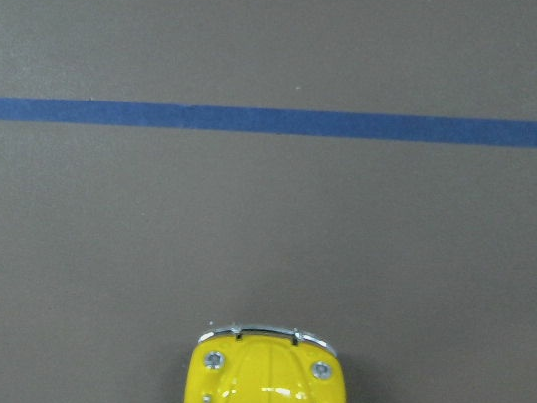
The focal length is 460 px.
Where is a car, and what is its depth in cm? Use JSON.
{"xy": [257, 376], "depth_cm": 13.0}
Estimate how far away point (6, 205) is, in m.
0.187
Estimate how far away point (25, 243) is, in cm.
18.4
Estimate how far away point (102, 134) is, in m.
0.187
